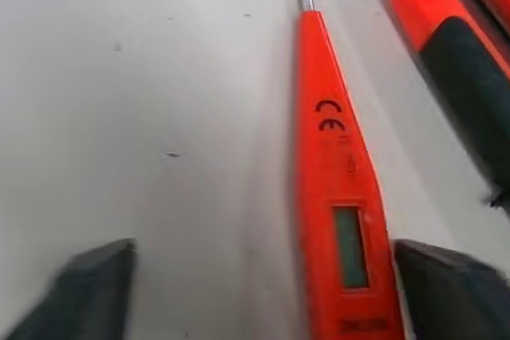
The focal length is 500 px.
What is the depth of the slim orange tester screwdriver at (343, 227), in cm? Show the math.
Physical size ≈ 1.6 cm
Edge pixels: (300, 234), (384, 222)
Size in pixels = √((384 − 300)² + (234 − 222)²) = 85 px
Distance from the camera = focal length × physical size ÷ size in pixels = 500 × 1.6 ÷ 85 = 9.4 cm
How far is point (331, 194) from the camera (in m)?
0.099
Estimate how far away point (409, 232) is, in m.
0.106
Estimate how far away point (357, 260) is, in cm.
9.4
